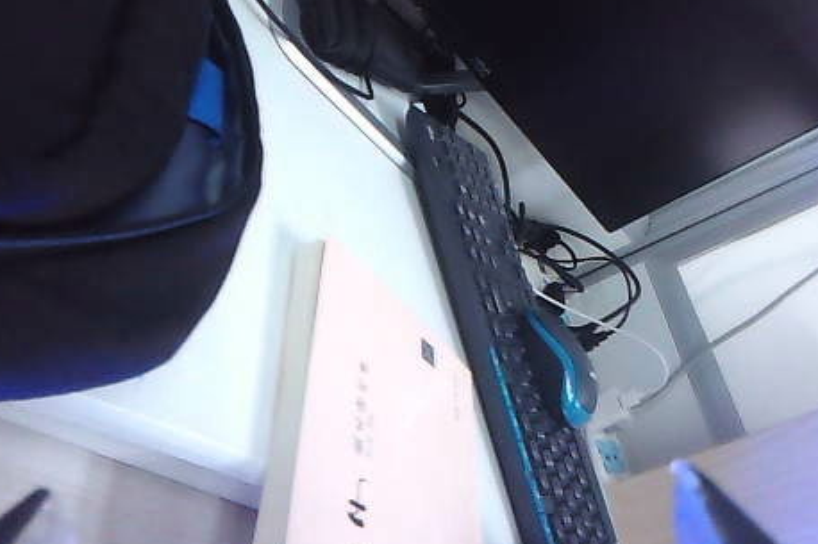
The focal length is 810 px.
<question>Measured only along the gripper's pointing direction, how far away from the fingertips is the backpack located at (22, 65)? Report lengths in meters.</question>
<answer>0.14 m in the pointing direction.</answer>
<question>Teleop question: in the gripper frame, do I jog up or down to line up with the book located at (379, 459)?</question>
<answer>To aim directly at the book located at (379, 459), the end effector must shift, in its own frame, down.</answer>
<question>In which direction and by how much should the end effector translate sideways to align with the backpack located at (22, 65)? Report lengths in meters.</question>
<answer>Looks like 0.10 m left.</answer>
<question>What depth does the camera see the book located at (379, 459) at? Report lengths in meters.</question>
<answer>The camera is 0.40 m from the book located at (379, 459).</answer>
